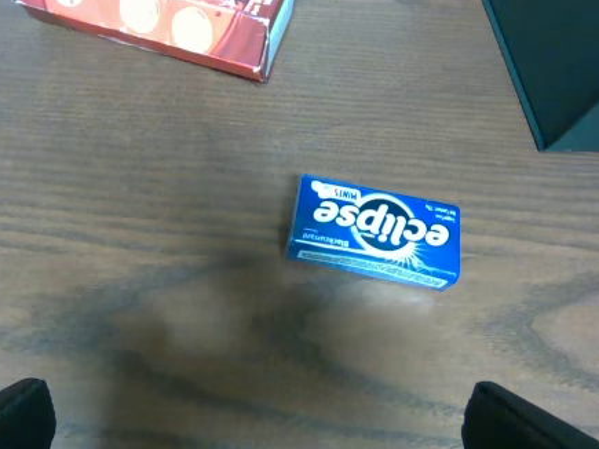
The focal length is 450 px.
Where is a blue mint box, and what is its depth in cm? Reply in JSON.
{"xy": [379, 233], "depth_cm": 19.8}
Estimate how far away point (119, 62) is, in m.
0.255
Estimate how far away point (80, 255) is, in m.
0.208
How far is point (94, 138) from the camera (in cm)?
23.3
